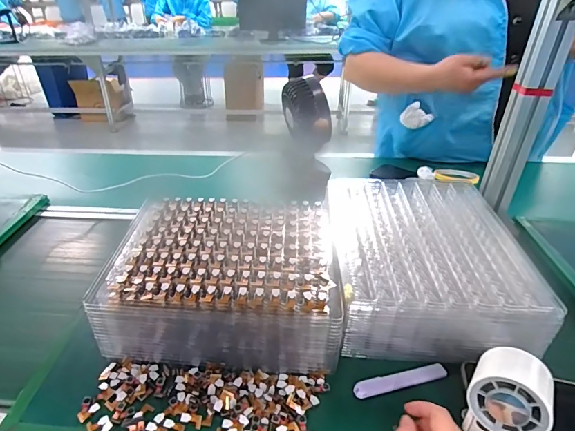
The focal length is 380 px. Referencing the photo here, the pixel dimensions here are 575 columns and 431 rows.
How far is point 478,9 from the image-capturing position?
85.5cm

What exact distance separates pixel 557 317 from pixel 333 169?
62.7cm

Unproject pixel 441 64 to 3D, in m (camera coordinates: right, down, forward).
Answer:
(0.308, -0.306, 0.811)

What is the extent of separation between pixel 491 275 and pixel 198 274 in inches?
13.93

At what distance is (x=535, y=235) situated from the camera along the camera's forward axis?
0.720 m

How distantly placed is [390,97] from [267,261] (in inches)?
28.89

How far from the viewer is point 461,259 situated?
51.0 centimetres

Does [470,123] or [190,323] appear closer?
[190,323]

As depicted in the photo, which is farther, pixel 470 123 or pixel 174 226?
pixel 470 123

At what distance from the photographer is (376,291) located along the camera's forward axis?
1.531 feet

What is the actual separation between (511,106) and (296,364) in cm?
52.4

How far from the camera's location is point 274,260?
1.525 ft

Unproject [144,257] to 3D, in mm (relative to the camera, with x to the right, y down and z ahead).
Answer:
(-179, 52, 463)

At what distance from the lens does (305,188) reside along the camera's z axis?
0.896 m

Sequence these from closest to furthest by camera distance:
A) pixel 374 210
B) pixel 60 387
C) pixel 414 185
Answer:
1. pixel 60 387
2. pixel 374 210
3. pixel 414 185

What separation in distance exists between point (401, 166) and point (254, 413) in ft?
2.662

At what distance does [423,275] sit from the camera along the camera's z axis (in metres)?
0.479

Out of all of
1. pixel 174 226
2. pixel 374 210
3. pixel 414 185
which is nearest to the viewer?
pixel 174 226

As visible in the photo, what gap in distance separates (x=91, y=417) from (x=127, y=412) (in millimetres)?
38

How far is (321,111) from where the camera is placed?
2.565 ft

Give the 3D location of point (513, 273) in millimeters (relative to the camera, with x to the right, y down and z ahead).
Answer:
(273, 71, 497)

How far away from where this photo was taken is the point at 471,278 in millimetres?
486
